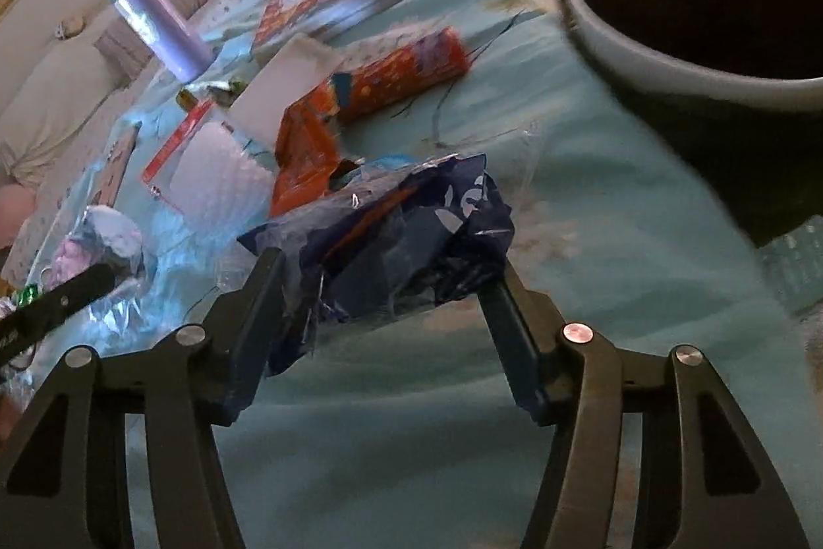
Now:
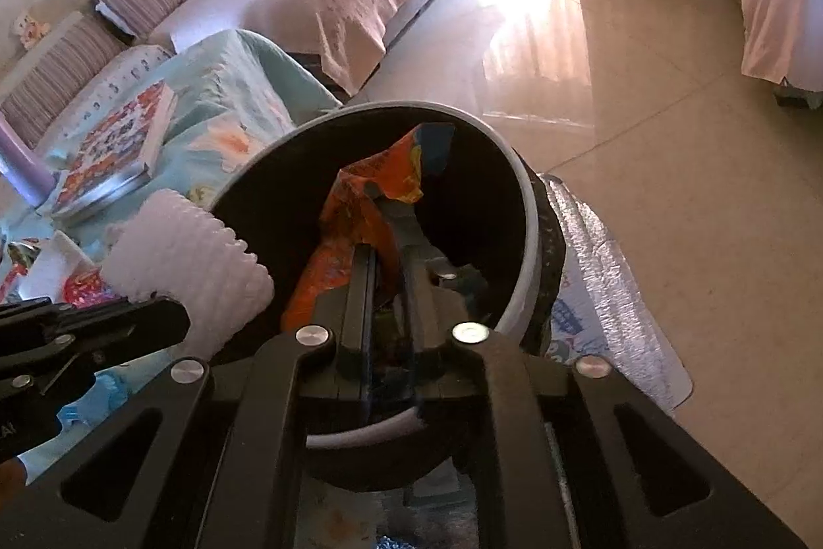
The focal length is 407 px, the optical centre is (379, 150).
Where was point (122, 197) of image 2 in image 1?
[362, 21]
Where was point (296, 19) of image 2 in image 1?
out of view
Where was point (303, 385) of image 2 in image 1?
on the gripper
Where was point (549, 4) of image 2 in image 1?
out of view
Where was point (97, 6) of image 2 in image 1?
out of view
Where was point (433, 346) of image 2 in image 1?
on the gripper
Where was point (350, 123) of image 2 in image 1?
out of view
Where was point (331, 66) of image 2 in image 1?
out of view
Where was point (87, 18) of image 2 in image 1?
out of view
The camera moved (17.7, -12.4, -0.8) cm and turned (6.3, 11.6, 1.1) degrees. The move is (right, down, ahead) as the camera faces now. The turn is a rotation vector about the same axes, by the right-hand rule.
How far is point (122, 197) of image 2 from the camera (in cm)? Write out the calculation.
Match in image 1: (362, 21)
Lens distortion: too large to triangulate
Depth by eye ≈ 35.4 cm
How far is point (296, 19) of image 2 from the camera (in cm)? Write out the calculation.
Match in image 1: out of view, so can't triangulate
Depth by eye ≈ 101.9 cm
